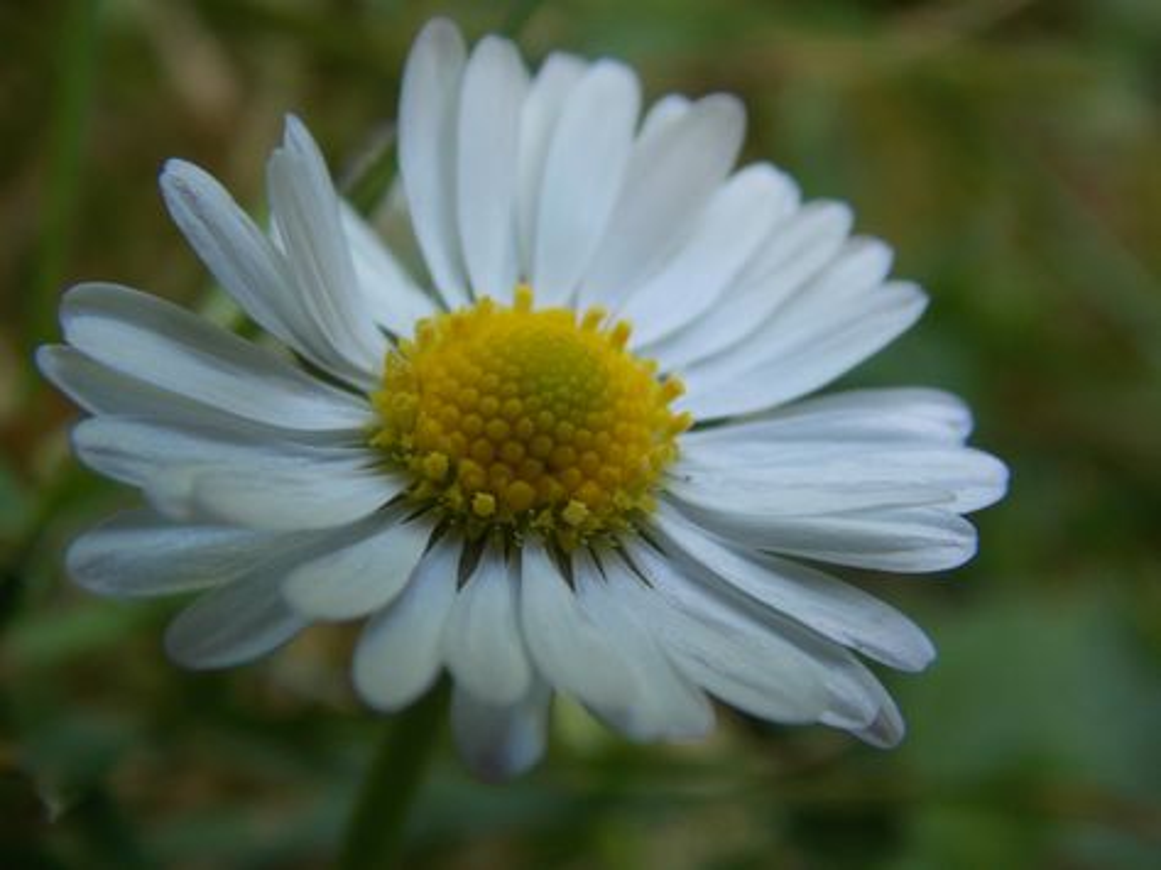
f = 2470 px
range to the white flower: 2.4 inches
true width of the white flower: 0.9 inches
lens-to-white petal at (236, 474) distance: 2.1 inches
